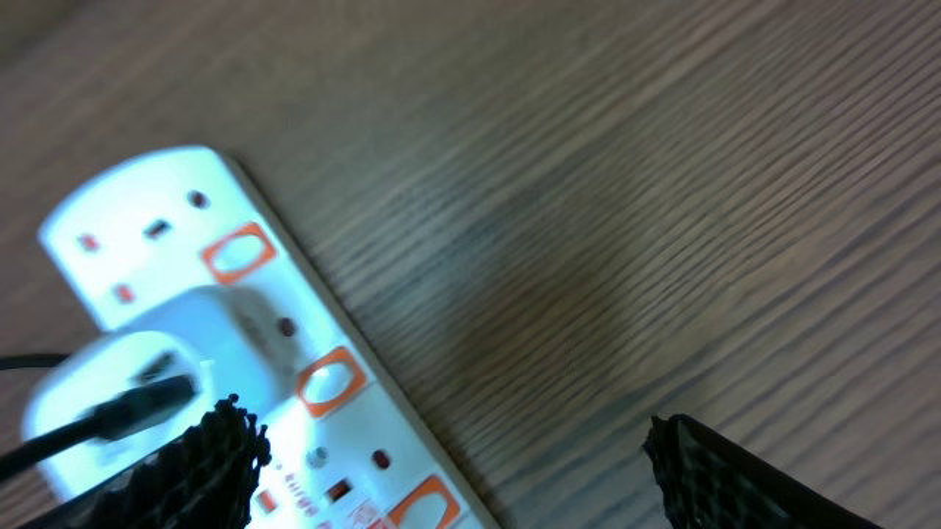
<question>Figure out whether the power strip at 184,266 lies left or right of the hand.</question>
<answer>left</answer>
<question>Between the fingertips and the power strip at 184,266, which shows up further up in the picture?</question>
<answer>the power strip at 184,266</answer>
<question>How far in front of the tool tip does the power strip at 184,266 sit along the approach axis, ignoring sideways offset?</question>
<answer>76 mm</answer>
